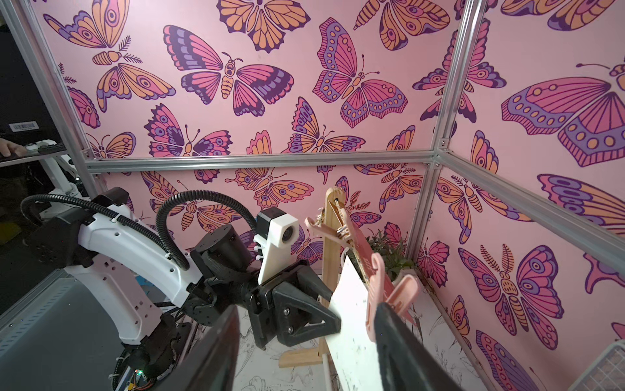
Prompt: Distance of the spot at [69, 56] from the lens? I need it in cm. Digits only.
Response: 52.7

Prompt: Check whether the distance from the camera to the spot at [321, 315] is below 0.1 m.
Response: No.

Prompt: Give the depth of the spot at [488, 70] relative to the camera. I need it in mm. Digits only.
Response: 503

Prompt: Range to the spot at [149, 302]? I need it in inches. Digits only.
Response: 18.0

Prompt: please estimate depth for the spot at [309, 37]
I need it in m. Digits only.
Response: 0.542

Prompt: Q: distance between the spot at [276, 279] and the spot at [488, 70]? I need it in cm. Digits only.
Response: 62.5

